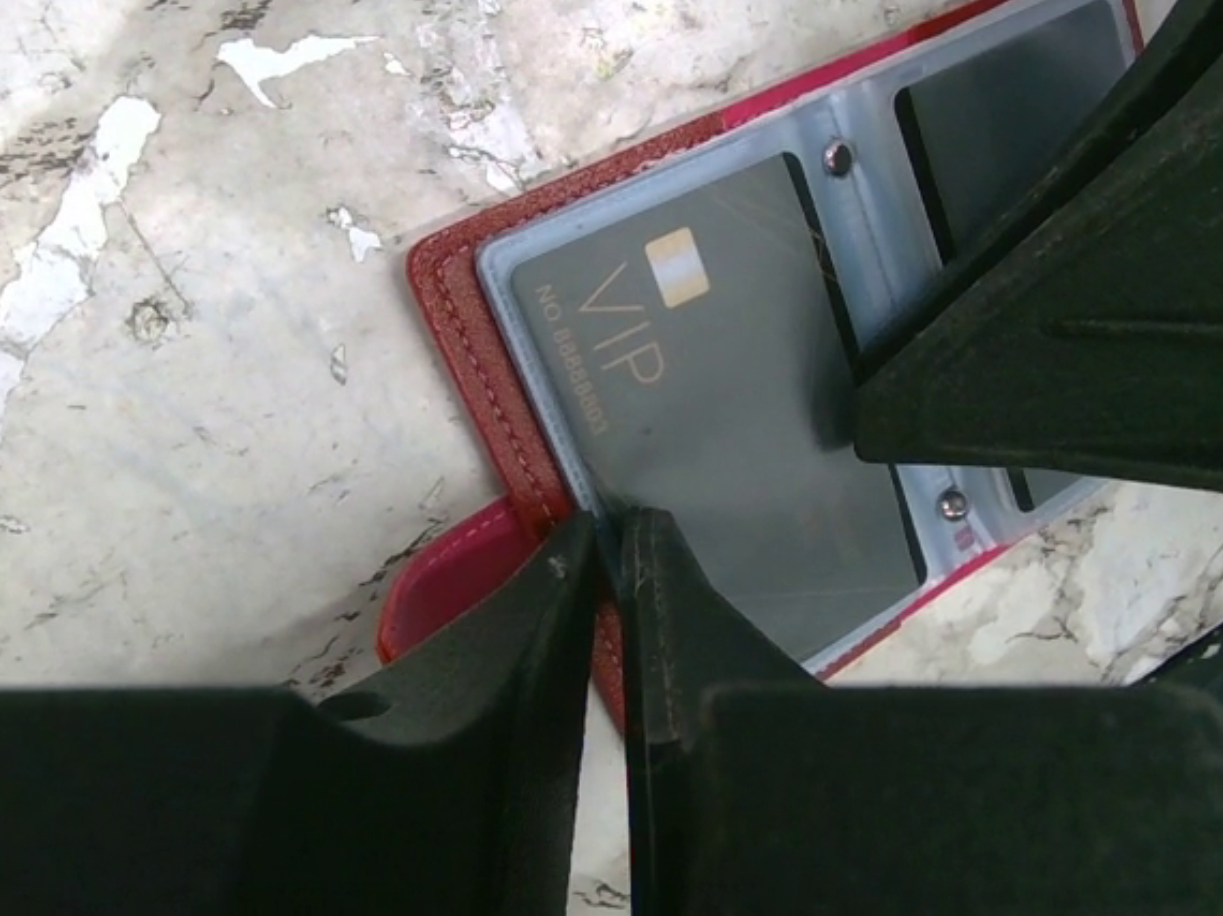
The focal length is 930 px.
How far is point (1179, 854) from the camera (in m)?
0.030
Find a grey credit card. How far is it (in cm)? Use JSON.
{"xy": [683, 316], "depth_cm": 15.2}
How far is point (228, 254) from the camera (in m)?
0.129
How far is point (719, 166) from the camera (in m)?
0.154
